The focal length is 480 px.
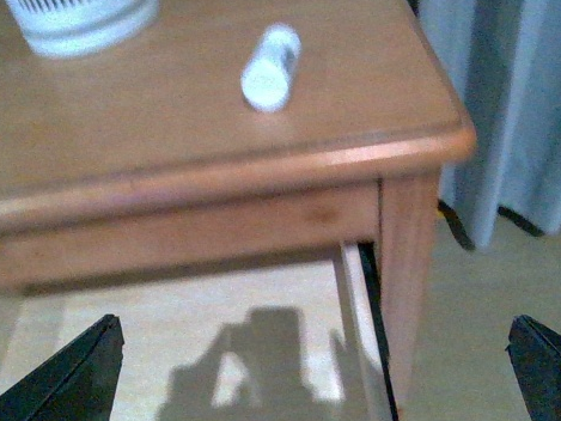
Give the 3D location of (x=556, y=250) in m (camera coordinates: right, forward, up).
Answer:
(0.466, 0.803, -0.068)

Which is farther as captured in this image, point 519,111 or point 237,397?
point 519,111

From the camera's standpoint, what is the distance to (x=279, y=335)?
39.7 centimetres

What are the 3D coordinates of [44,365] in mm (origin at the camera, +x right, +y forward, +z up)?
(-41, 81, -27)

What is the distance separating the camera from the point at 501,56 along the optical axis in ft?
1.968

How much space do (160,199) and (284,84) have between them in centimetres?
10.4

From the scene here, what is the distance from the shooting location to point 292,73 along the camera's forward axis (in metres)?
0.314

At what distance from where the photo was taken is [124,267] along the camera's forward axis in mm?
354

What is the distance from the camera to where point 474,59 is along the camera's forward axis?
0.652m

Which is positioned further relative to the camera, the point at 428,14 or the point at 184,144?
the point at 428,14

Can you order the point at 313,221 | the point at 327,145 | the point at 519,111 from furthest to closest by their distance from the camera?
the point at 519,111 → the point at 313,221 → the point at 327,145

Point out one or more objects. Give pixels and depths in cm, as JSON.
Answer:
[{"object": "small white medicine bottle", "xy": [270, 67], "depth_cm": 29.5}]

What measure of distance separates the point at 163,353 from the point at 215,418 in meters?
0.077

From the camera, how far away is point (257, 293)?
427 mm

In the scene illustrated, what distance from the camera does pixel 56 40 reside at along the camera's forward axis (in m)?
0.410

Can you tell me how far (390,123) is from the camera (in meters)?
0.275

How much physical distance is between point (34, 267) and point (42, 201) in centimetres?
8.9

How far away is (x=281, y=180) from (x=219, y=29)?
0.186 metres
